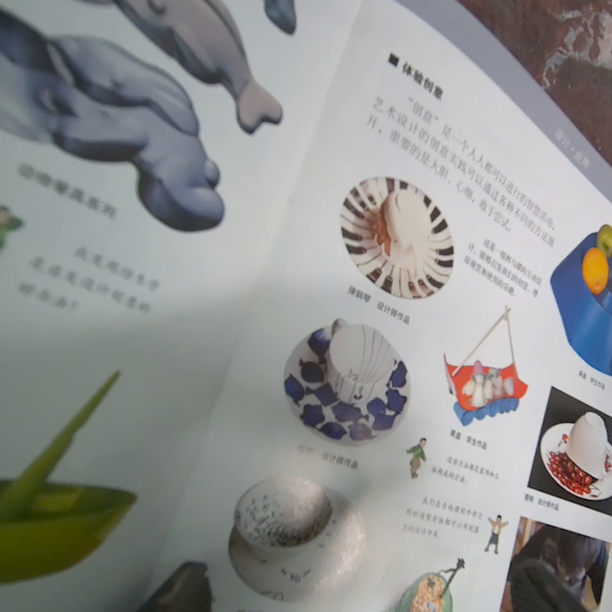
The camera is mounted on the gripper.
Question: how do i move the hand so it points straight at the booklet, left/right and up/down
[centimeters] Number only. Use signs: + is right and up.
Answer: [-3.2, 5.4]

Question: How far forward of the tool tip is the booklet, along the tool axis, in centimeters? Number only.
Answer: 3.4

